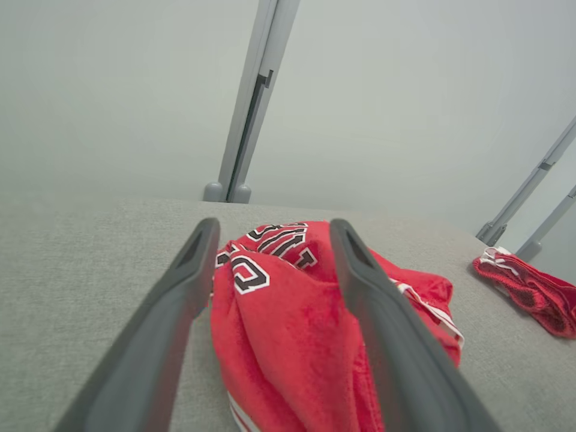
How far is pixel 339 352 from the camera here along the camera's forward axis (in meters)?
0.164

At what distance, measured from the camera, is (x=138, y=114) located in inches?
20.82

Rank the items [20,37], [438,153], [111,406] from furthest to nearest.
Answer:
[438,153] > [20,37] > [111,406]

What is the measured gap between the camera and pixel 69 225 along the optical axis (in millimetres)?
271

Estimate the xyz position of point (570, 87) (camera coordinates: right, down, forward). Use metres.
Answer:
(0.849, -0.385, 0.845)

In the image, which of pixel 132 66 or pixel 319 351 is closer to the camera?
pixel 319 351

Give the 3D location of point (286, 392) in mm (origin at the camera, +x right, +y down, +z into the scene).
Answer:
(-1, 93, 158)

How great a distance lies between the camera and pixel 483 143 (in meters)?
0.868

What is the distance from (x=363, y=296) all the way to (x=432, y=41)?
74.5 centimetres

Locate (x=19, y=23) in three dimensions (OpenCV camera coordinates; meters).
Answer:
(-0.397, -0.285, 0.400)

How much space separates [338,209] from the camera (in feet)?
2.746

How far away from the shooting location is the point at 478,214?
107.6 centimetres

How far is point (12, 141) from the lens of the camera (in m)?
0.486

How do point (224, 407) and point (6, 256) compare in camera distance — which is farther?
point (6, 256)

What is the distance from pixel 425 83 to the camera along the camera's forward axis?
68.4 centimetres

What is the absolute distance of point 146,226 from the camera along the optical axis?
0.304 meters

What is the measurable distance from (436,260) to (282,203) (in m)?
0.416

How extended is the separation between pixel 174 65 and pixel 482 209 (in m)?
1.092

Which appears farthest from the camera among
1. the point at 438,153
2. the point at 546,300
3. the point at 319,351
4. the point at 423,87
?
the point at 438,153

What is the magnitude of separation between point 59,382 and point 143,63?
1.614ft

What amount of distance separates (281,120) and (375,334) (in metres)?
0.607

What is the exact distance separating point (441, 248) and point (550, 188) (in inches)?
33.49

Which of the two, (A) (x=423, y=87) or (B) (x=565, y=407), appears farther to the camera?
(A) (x=423, y=87)
